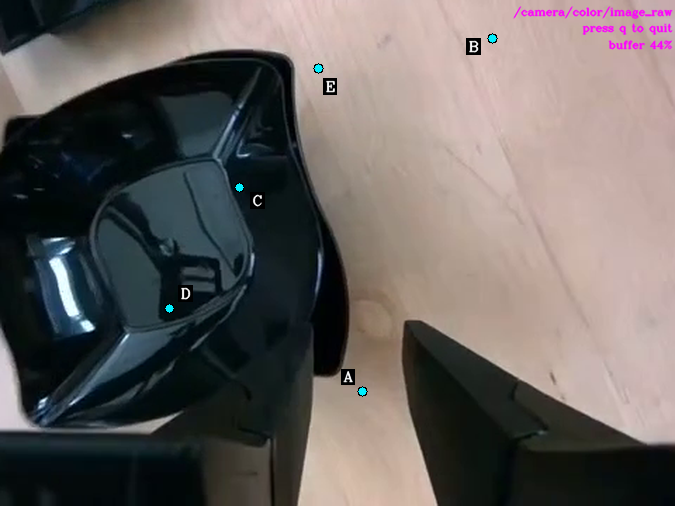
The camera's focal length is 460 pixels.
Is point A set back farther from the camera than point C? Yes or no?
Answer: yes
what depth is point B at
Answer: It's roughly 5.6 inches from the lens.
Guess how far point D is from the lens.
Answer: It's about 4.6 inches away.
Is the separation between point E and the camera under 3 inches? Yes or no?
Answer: no
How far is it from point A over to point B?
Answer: Best guess: 4.8 inches.
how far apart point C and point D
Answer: Around 1.4 inches, point to point.
